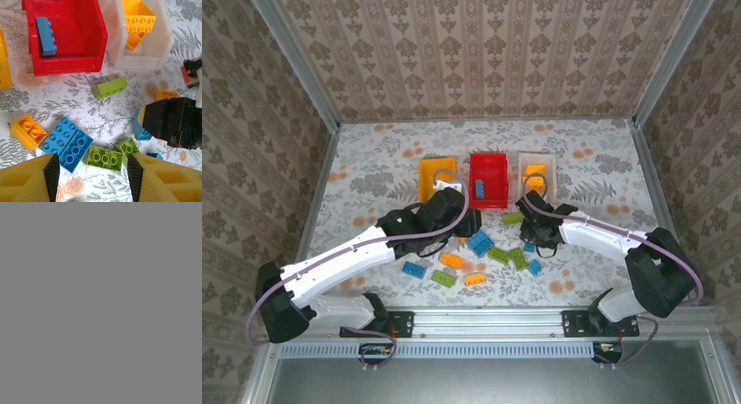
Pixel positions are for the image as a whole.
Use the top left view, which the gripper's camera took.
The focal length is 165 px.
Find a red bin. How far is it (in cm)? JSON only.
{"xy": [64, 67], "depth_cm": 27.3}
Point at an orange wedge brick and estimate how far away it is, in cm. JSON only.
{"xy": [28, 131], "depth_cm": 24.3}
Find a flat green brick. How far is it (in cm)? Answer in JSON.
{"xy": [102, 158], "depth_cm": 27.5}
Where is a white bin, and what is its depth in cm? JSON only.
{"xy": [140, 62], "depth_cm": 33.0}
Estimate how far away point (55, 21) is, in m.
0.324
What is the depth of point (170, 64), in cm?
41.6
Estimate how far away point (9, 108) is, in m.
0.262
